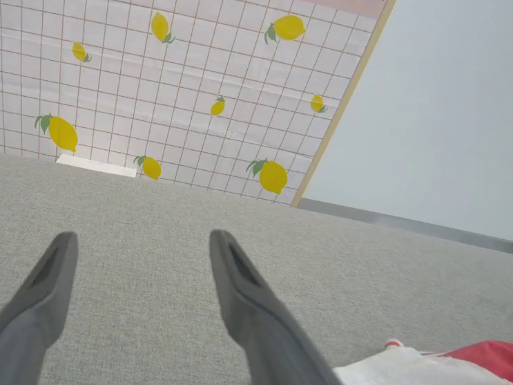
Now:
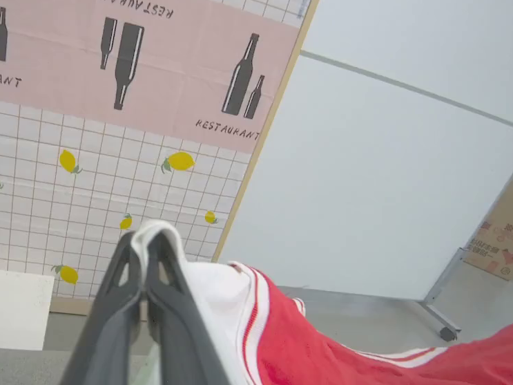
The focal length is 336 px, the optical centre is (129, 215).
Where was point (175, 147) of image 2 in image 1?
[283, 9]
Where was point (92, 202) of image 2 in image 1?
[183, 80]
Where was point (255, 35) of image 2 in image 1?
out of view
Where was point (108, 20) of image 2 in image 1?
out of view
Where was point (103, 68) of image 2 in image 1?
out of view
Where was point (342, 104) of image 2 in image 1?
out of view
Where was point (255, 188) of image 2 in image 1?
[371, 85]
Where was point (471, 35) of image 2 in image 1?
out of view
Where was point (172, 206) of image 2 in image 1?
[274, 87]
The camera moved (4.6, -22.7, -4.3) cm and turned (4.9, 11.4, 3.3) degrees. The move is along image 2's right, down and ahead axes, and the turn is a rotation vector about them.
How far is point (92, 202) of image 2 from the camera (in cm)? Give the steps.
In image 1: (183, 80)
Lens distortion: small
Corrected for the turn = (183, 80) rotated by (-4.9, -11.4, -3.3) degrees = (108, 113)
Disparity in y = 113 - 202 = -89 px
Pixels from centre = 113 - 215 = -102 px
Depth = (focal length * move down - pixels from centre * move ahead) / disparity = (336 * (-22.7) - (-102) * (-4.3)) / (-89) = (-7627.2 - 438.6) / (-89) = -8065.8 / (-89) = 90.6 cm
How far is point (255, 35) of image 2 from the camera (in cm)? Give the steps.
In image 1: out of view, so can't triangulate
Depth: about 75.7 cm
